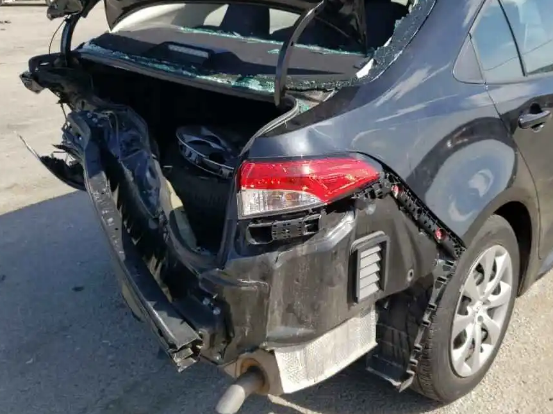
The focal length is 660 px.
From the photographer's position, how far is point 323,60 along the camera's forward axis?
8.29 feet

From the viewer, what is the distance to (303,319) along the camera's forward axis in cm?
216

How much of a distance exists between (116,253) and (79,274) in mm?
1531

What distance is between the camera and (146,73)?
2.89 meters

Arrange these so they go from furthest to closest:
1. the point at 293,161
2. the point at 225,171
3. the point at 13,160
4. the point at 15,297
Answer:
1. the point at 13,160
2. the point at 15,297
3. the point at 225,171
4. the point at 293,161

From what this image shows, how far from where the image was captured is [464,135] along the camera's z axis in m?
2.41

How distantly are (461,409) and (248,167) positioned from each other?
4.88 ft

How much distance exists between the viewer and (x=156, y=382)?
3.03 metres

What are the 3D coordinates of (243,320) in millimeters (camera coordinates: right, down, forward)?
(-102, 361, 2141)

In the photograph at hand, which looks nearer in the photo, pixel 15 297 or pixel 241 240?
pixel 241 240

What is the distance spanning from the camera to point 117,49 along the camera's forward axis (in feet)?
10.5

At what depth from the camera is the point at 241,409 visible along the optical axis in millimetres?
2851

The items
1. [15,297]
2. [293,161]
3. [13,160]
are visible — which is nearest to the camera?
[293,161]

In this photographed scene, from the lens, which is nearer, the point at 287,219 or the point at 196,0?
the point at 287,219

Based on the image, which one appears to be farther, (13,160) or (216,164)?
(13,160)

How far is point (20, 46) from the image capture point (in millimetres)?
13268

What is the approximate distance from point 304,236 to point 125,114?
1.32 meters

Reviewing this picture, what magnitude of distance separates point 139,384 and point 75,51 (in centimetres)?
172

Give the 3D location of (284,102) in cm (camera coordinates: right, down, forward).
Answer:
(3, -36, 225)

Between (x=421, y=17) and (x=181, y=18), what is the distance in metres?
1.51

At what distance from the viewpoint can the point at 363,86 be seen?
7.40ft

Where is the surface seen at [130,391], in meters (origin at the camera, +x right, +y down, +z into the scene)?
(-0.63, 0.80, 2.97)

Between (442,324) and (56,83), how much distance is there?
2250 millimetres
